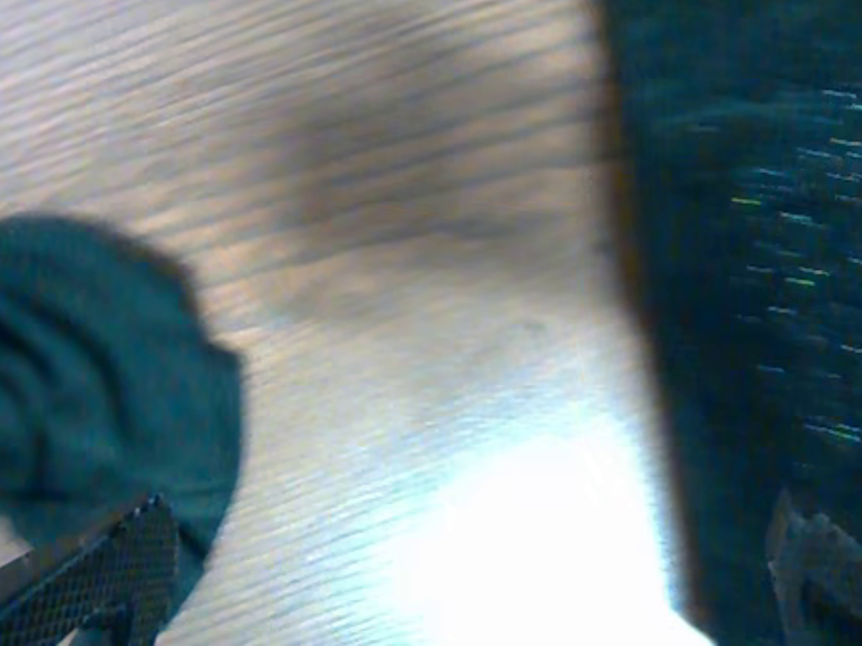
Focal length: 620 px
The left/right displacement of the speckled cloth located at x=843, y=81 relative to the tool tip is 14.6 cm right.
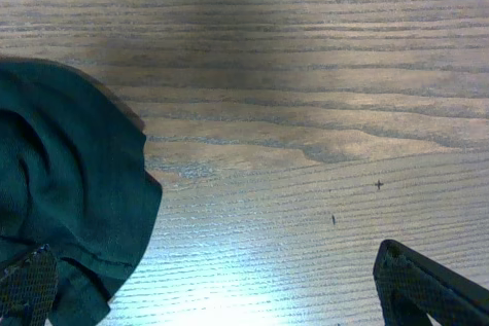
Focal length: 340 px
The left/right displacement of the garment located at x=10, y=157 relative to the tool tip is 10.3 cm left.
